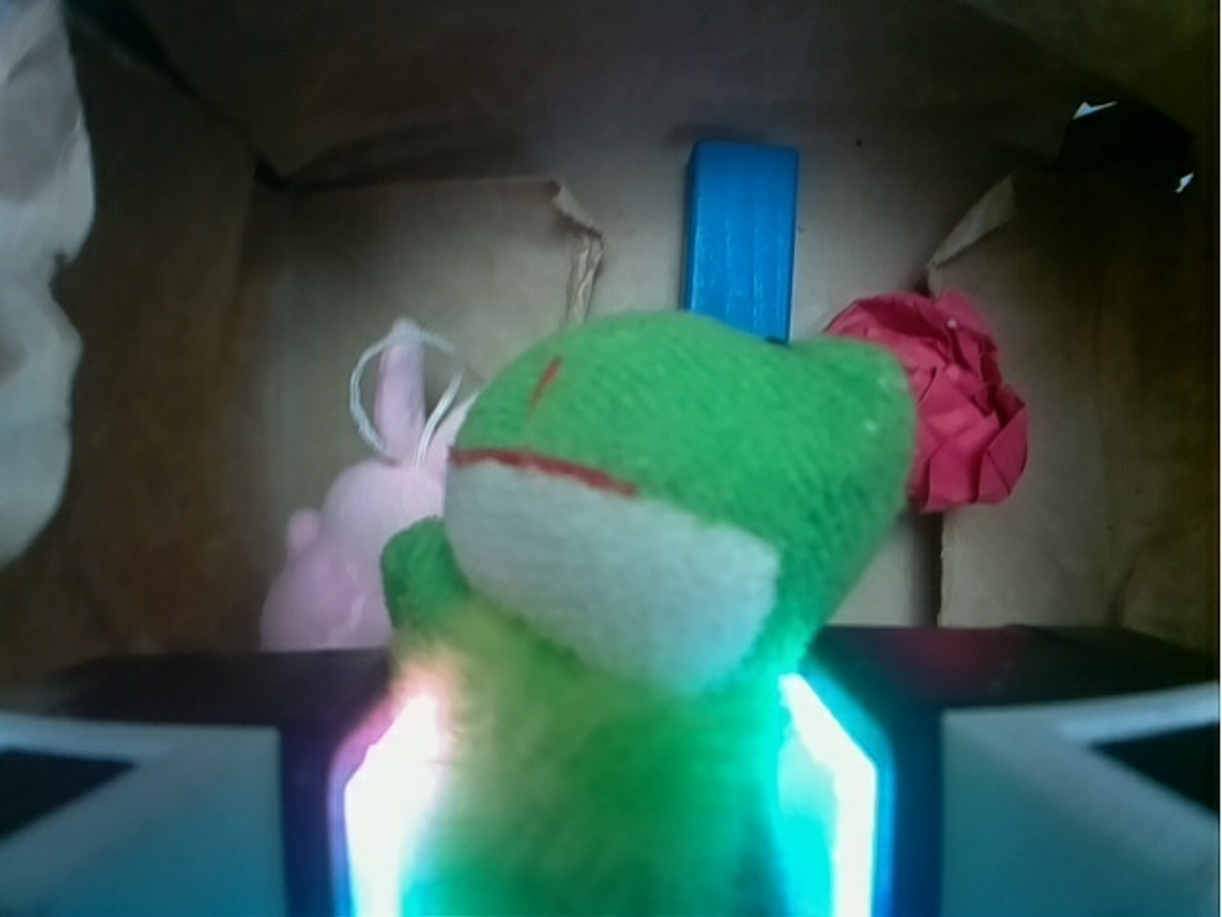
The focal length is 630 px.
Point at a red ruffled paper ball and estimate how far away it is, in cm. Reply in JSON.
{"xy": [953, 411], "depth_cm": 14.5}
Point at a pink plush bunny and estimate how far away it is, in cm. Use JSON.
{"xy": [354, 533], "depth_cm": 15.5}
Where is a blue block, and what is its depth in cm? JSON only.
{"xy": [741, 232], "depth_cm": 17.8}
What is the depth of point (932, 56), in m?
0.161
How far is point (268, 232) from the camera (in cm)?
19.7
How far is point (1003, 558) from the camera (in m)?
0.175
